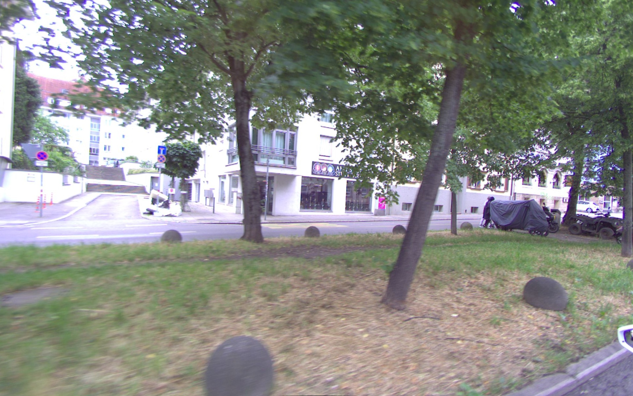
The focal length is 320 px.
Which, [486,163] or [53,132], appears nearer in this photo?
[486,163]

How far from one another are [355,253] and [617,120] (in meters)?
7.50

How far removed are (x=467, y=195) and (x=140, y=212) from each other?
25091 millimetres

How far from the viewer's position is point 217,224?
1370 centimetres

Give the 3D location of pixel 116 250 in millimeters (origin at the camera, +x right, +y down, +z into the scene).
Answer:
(-3588, 859, 5761)

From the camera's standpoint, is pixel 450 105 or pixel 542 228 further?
pixel 542 228

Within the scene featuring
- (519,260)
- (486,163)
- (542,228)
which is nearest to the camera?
(519,260)

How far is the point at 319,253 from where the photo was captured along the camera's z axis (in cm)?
678

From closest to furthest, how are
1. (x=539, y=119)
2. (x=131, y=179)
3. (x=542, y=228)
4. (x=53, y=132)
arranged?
(x=539, y=119) → (x=542, y=228) → (x=131, y=179) → (x=53, y=132)

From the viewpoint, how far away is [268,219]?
16.5m

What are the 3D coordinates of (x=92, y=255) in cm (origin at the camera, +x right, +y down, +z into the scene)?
(-393, 92, 564)

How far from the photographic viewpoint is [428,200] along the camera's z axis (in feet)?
12.2

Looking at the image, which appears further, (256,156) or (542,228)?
(256,156)

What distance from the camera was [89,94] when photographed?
17.3 ft

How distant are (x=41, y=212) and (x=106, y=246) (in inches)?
521

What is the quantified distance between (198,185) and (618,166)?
30.7 meters

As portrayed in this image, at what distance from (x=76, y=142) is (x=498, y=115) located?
299ft

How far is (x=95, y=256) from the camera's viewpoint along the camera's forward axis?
5.51 meters

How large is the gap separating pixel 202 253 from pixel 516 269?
5773mm

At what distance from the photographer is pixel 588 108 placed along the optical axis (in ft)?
28.1

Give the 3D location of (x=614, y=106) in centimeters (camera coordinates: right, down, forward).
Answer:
(740, -226, 814)

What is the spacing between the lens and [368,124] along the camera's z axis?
8760mm

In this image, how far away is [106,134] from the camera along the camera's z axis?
7818 centimetres
